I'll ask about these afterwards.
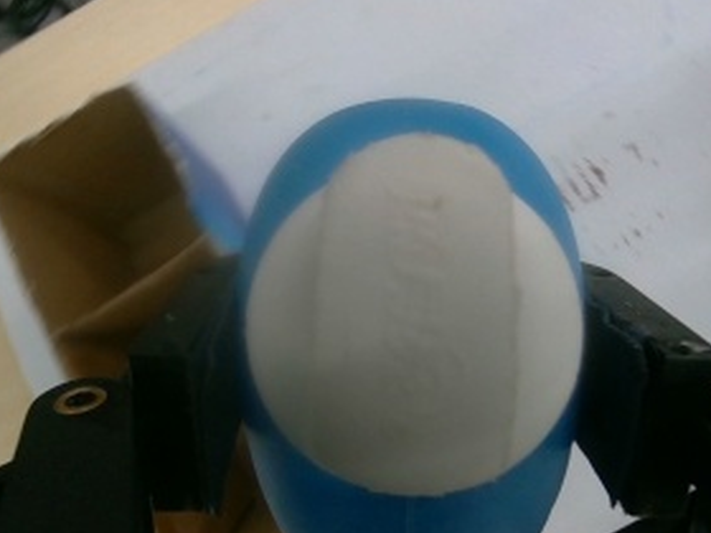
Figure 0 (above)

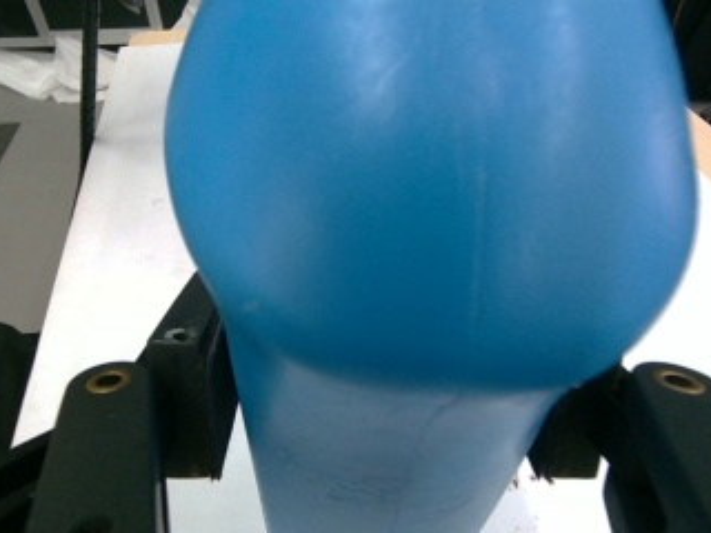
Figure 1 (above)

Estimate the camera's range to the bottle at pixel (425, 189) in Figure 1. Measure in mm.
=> 45
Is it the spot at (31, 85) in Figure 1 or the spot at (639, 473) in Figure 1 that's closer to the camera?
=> spot at (639, 473) in Figure 1
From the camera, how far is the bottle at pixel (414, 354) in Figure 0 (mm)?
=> 67
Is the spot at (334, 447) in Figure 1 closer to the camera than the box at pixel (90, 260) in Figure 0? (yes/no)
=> yes
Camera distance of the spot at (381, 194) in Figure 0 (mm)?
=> 67
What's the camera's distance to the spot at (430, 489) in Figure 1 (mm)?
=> 71
